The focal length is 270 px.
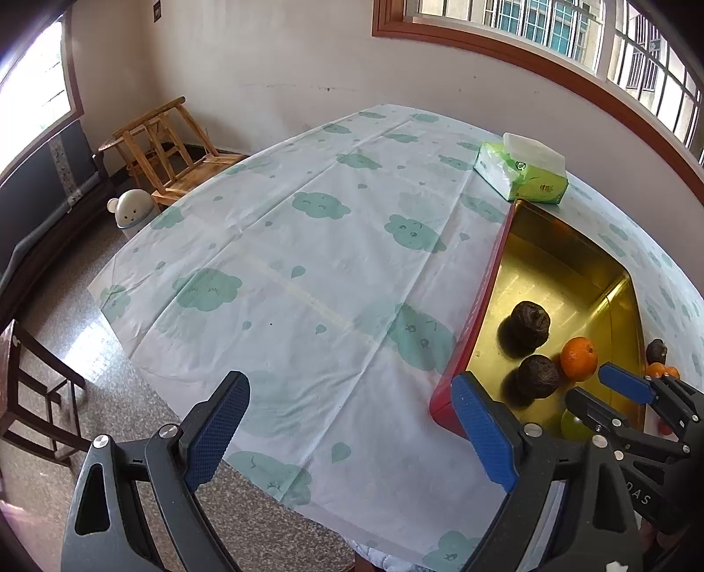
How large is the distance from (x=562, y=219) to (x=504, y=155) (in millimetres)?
139

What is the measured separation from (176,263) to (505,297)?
1.048 feet

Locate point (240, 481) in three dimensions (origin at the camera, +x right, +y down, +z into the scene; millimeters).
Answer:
(-314, 522, 601)

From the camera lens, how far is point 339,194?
299 mm

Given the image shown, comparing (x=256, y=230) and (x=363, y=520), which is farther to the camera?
(x=256, y=230)

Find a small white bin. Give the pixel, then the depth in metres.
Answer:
[131, 211], 0.895 metres

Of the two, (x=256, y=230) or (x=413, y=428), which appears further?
(x=256, y=230)

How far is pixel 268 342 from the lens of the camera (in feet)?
0.62

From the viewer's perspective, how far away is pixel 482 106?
2.025ft

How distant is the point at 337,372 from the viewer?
0.18m

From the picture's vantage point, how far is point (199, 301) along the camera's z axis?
8.16 inches

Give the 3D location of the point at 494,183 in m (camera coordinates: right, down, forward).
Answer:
(0.211, -0.170, 0.331)

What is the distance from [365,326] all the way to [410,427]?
0.261 ft

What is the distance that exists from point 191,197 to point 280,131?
3.645 feet

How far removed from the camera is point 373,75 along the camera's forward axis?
0.73 metres

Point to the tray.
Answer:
[475,317]

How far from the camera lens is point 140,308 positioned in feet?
0.66

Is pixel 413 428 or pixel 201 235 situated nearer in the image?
pixel 413 428

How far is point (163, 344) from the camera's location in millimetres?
183
